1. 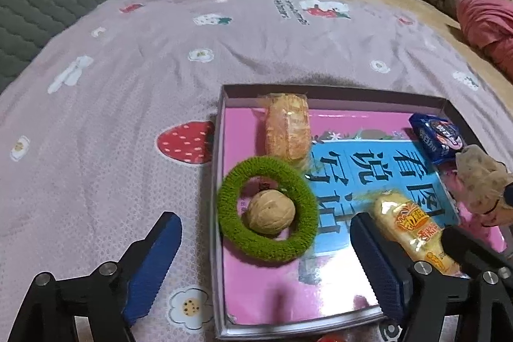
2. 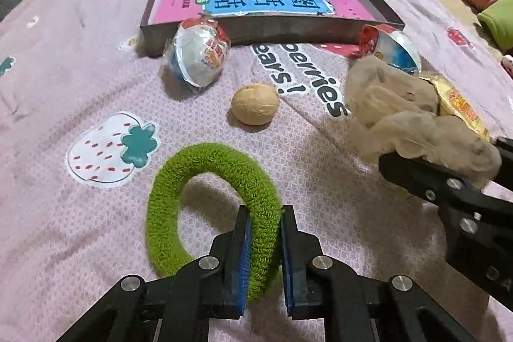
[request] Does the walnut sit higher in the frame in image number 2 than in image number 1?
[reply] yes
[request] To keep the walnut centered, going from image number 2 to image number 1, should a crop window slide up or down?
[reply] down
